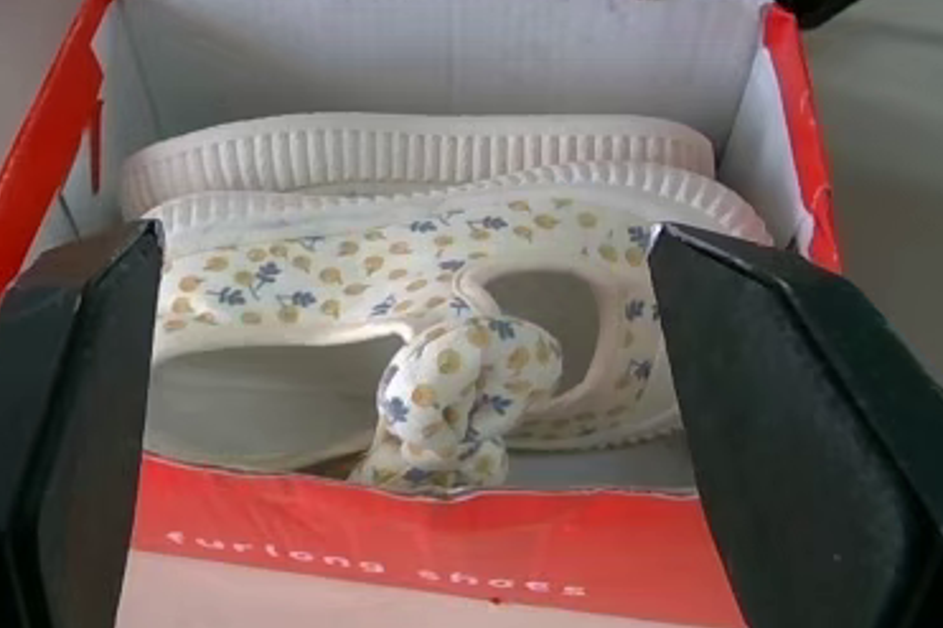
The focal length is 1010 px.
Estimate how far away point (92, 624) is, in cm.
7.3
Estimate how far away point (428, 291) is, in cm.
22.8
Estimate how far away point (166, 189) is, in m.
0.28
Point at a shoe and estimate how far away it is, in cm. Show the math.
Location: (329, 153)
Edges: (121, 173), (693, 130)
Apparent size = sqrt((693 - 121)^2 + (173 - 130)^2) = 574 px
Physical size ≈ 15.7 cm
Distance = focal length * physical size / apparent size = 1010 * 15.7 / 574 = 27.6 cm
